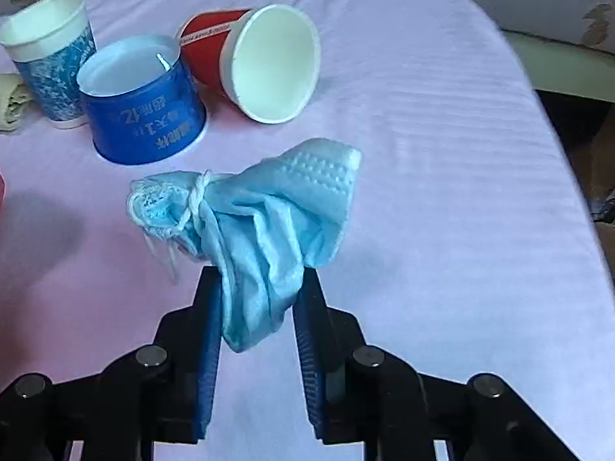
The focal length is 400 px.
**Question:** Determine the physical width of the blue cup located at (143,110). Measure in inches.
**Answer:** 2.6 inches

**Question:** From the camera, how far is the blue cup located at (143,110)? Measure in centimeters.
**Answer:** 21.5 centimeters

